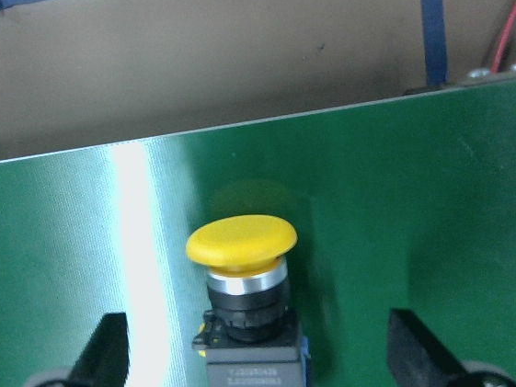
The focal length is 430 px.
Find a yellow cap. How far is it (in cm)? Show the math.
Position in the image: (243, 244)
Endpoints: (187, 245), (292, 245)
Size in pixels = 292 − 187 = 105 px
Physical size ≈ 3.9 cm
Distance from the camera = focal length × physical size ÷ size in pixels = 430 × 3.9 ÷ 105 = 16.0 cm
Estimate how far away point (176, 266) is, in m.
0.177
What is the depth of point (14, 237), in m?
0.189
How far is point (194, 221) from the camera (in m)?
0.173
